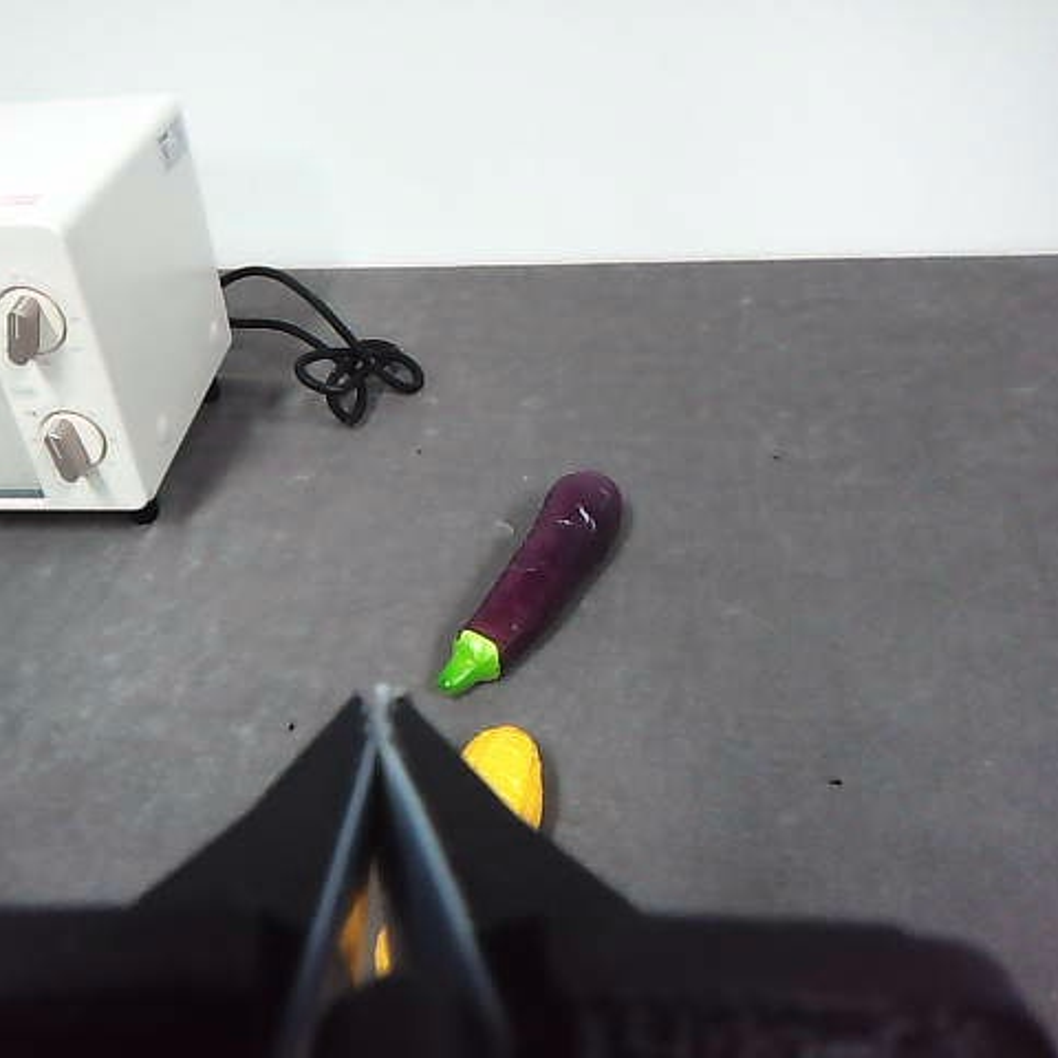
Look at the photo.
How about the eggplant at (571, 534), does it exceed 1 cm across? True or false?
True
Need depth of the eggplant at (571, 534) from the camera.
Approximately 52.0 cm.
